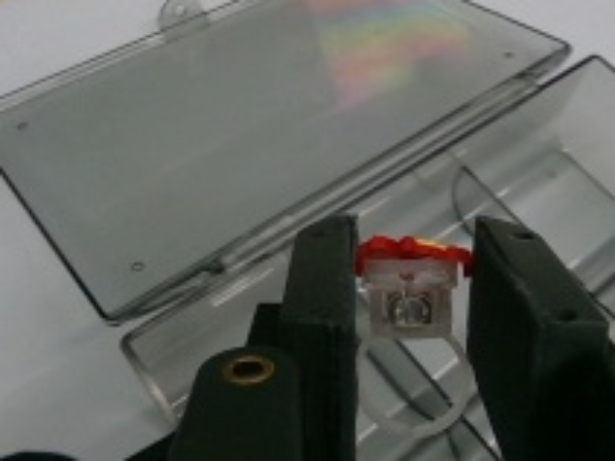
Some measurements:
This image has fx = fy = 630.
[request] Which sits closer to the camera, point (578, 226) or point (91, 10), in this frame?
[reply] point (578, 226)
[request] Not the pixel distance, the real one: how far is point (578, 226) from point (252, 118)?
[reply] about 12.6 centimetres
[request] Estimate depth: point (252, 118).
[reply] about 22.2 centimetres
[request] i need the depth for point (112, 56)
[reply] about 25.1 centimetres
